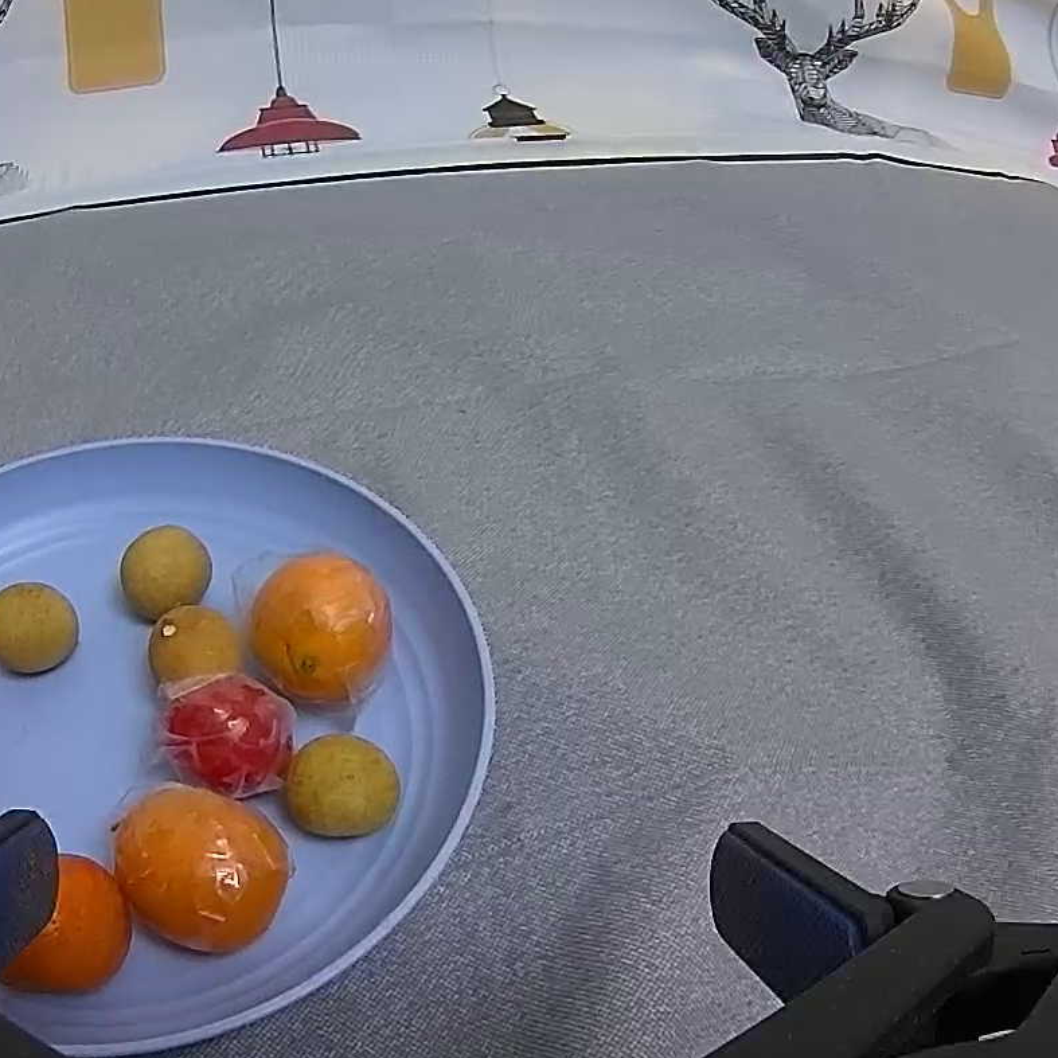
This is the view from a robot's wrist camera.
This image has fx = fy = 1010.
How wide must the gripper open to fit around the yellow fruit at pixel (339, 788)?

Just about 1.1 in.

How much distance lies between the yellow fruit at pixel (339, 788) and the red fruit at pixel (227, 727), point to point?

Roughly 1.2 in in a straight line.

